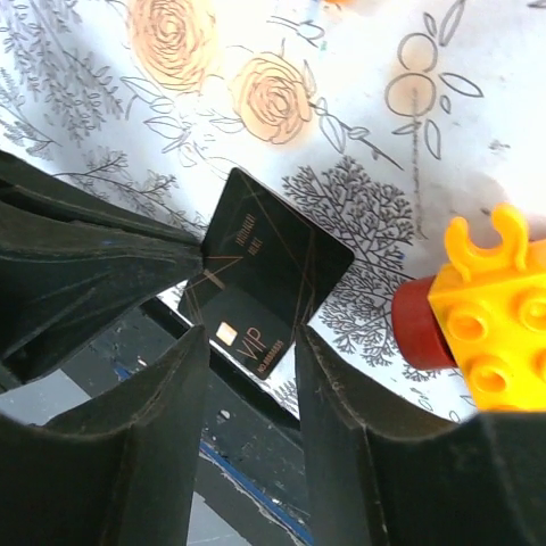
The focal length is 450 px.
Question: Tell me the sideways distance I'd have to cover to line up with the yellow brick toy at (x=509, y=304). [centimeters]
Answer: right 6.0 centimeters

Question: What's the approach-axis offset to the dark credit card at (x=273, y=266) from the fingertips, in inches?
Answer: 1.3 inches

